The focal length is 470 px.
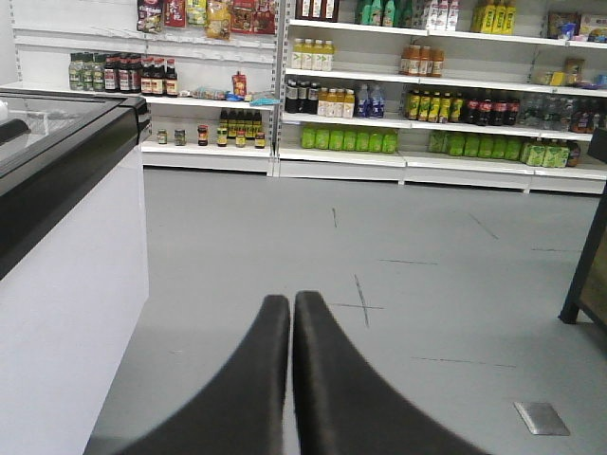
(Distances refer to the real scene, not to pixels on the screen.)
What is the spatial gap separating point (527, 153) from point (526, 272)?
4.817ft

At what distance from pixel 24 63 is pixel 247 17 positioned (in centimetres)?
158.4

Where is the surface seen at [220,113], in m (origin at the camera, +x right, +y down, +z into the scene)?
(-0.525, -0.697, 3.424)

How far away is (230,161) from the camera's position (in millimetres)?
3185

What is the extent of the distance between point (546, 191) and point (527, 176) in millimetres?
206

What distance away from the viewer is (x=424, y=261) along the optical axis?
2209 mm

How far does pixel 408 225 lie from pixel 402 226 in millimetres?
42

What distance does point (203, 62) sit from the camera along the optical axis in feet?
10.95

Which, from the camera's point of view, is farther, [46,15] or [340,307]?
[46,15]

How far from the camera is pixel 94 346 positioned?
2.633 ft

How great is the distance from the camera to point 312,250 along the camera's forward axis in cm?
222.8

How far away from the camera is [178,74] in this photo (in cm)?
336.8

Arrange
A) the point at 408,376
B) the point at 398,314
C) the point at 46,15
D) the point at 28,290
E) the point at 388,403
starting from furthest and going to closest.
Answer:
the point at 46,15, the point at 398,314, the point at 408,376, the point at 28,290, the point at 388,403

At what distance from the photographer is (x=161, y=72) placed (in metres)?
3.08

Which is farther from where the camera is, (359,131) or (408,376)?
(359,131)

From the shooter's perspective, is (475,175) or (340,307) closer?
(340,307)

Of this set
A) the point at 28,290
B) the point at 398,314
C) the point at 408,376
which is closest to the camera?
the point at 28,290

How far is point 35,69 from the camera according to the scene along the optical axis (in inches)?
130.08

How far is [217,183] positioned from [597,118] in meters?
2.61

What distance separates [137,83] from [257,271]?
5.940 feet

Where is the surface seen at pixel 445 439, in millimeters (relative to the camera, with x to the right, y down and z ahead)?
(26, 39, 81)

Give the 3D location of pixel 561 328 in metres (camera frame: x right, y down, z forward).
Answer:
(1.016, 0.452, 1.787)

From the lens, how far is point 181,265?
199.5 centimetres
